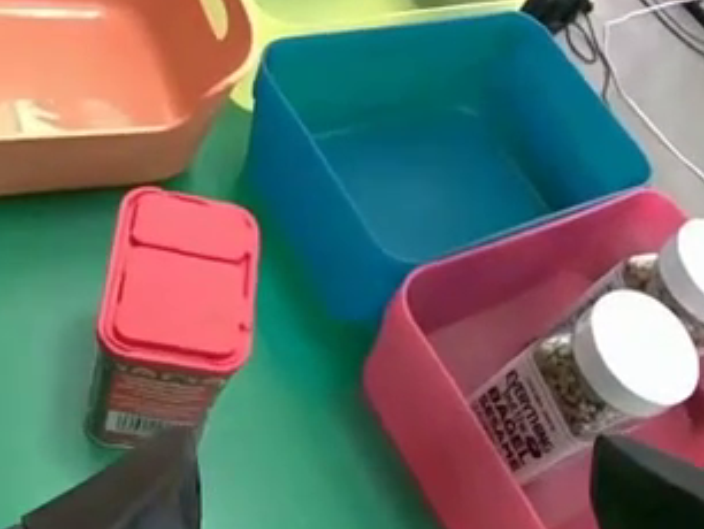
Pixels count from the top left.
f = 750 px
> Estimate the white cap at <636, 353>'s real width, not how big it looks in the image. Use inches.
1.7in.
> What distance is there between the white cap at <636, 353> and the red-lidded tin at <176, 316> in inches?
6.1in.
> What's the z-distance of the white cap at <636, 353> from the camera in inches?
10.2in.
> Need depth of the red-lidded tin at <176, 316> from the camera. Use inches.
9.2in.
